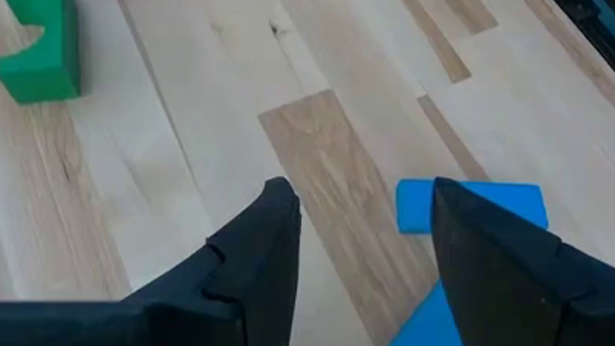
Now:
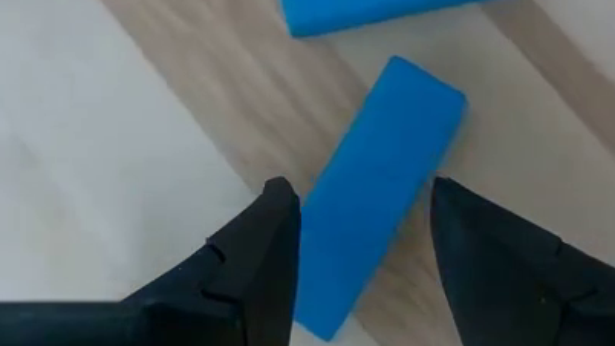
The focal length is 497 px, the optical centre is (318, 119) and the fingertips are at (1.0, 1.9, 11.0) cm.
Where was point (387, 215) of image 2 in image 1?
out of view
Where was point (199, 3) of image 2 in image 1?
[348, 199]
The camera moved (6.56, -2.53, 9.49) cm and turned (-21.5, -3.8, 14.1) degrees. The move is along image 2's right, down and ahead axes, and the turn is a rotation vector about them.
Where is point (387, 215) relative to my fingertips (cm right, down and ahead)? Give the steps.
Same point in image 1: out of view, so can't triangulate
Depth ≈ 13.0 cm
Right of the camera = (x - centre x) · depth / focal length = (387 - 318) · 13.0 / 497 = 1.8 cm
Down from the camera = (y - centre y) · depth / focal length = (215 - 119) · 13.0 / 497 = 2.5 cm
Offset = (right, down, depth) - fingertips = (1.8, 2.5, 13.0) - (1.0, 1.9, 11.0) = (0.8, 0.6, 2.0) cm
Is that point where the fingertips would close? no
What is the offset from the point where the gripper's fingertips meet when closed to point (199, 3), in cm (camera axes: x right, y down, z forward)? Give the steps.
Same point in image 1: (348, 199)
Lens distortion: small
With the camera's turn undone = (348, 199) rotated by (21.5, 3.8, -14.1) degrees = (378, -2)
Parallax in x = 378 - 199 = 179 px
Pixels from centre = 378 - 318 = 60 px
Depth = (focal length · move right - pixels from centre · move ahead) / parallax = (497 · 6.56 - 60 · 9.49) / 179 = (3260.32 - 569.4) / 179 = 2690.92 / 179 = 15.0 cm
Right of the camera = (x - centre x) · depth / focal length = (199 - 318) · 15.0 / 497 = -3.6 cm
Down from the camera = (y - centre y) · depth / focal length = (3 - 119) · 15.0 / 497 = -3.5 cm
Offset = (right, down, depth) - fingertips = (-3.6, -3.5, 15.0) - (1.0, 1.9, 11.0) = (-4.6, -5.4, 4.0) cm
Is that point where the fingertips would close? no
